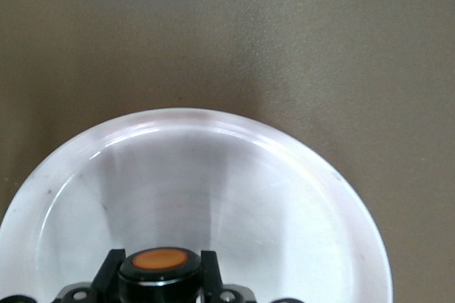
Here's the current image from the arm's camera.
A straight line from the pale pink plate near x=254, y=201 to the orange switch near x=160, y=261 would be 5.1 cm long.
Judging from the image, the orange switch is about 2.6 cm long.
